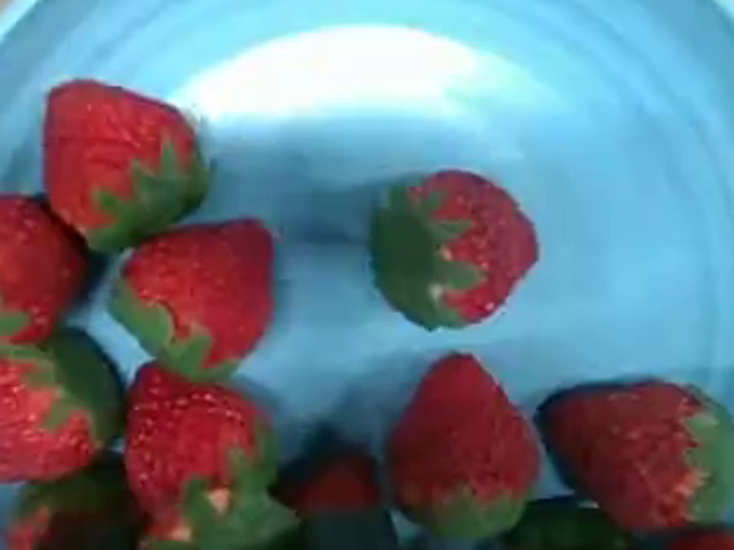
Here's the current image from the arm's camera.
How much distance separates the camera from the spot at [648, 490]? 0.186 m
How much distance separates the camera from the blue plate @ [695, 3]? 0.172 m
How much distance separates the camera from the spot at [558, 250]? 0.203 m
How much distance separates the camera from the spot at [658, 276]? 0.203 m
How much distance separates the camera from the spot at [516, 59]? 0.190 m
